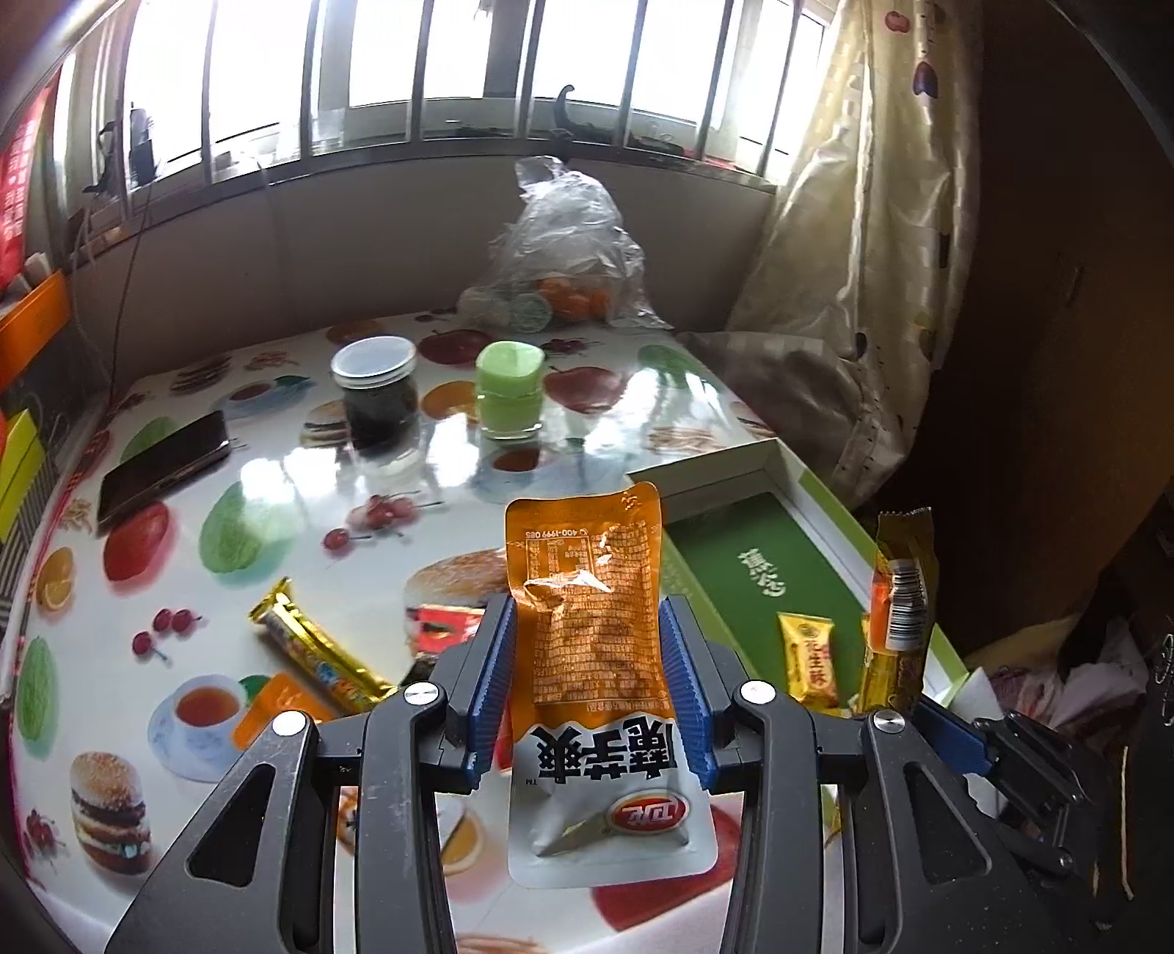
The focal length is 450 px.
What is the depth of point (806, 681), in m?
0.213
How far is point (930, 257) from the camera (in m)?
0.439
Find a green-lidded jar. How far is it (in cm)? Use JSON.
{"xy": [507, 365], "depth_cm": 32.1}
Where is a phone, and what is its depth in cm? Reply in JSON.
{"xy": [197, 445], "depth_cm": 29.1}
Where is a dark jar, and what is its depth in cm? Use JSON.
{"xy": [373, 369], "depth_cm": 30.7}
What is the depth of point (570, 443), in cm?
36.1
